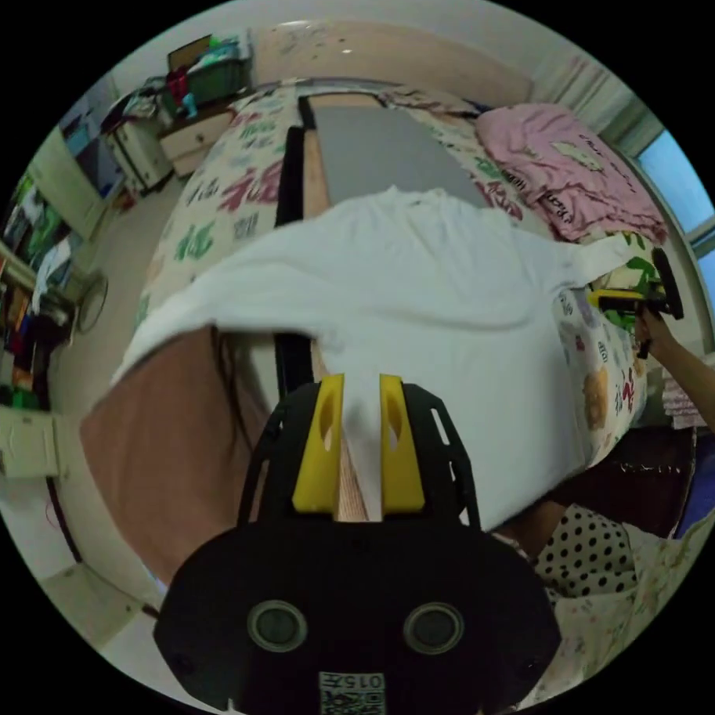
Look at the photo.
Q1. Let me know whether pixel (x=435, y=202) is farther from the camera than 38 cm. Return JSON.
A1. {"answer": true}

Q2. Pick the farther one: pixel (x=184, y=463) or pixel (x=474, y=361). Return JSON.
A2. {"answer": "pixel (x=474, y=361)"}

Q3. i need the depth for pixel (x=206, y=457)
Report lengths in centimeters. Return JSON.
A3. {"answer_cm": 25.2}

